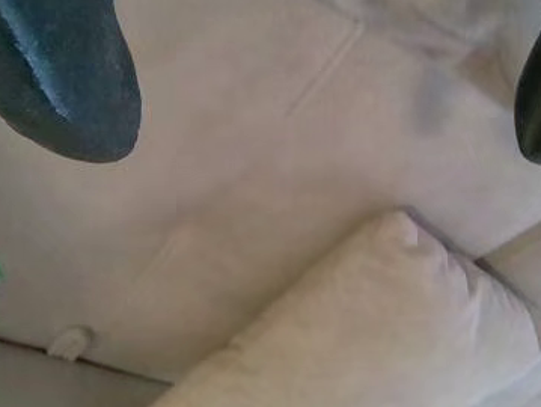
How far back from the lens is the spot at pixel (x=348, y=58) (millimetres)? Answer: about 402 mm
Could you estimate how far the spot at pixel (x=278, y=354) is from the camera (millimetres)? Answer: about 608 mm
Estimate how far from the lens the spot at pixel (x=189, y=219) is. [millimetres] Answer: about 575 mm
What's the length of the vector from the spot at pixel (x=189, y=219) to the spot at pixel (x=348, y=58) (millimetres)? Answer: about 243 mm
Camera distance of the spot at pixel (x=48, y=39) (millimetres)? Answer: about 66 mm
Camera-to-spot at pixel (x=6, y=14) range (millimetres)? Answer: about 60 mm
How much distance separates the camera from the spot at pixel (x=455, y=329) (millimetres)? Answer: about 554 mm
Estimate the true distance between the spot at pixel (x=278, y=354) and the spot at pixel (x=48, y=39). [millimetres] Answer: about 569 mm
